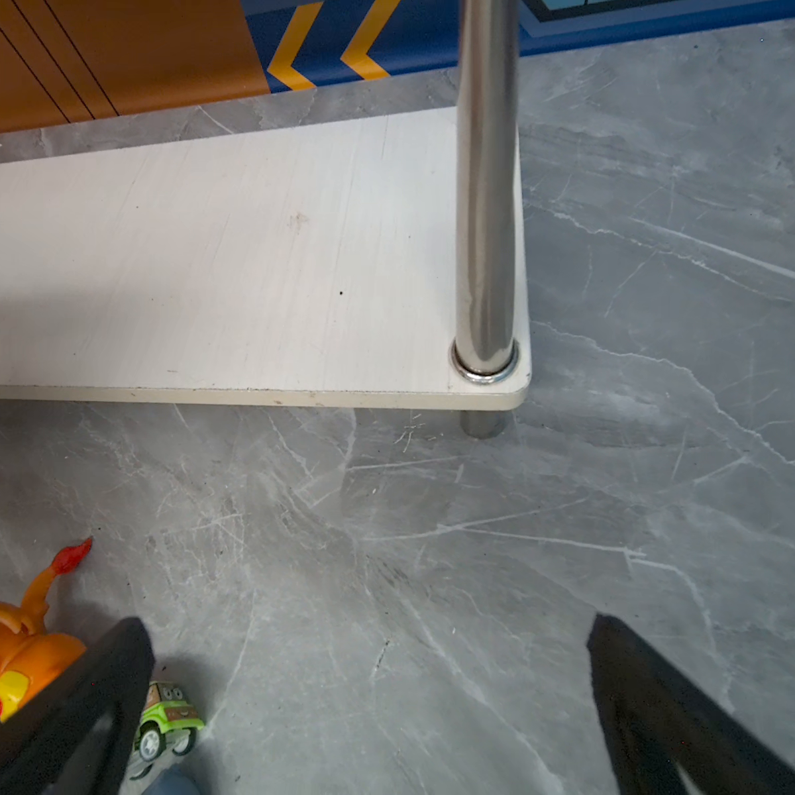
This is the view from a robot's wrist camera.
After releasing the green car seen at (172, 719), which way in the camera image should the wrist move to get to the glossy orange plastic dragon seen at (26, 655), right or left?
left
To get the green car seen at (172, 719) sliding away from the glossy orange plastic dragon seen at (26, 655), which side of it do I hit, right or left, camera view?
left
